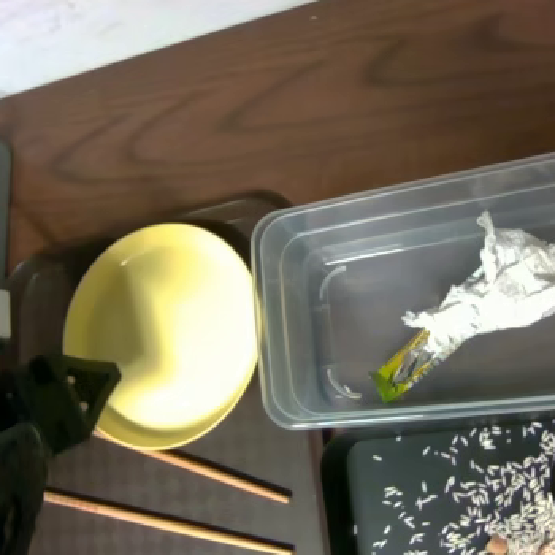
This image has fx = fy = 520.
Relative to my fingers, the crumpled white napkin at pixel (535,278) is on my right.
The z-distance from the camera to the crumpled white napkin at pixel (535,278) is 31.3 centimeters.
In the photo, the green-yellow wrapper at pixel (413,363) is found to the right of the gripper.
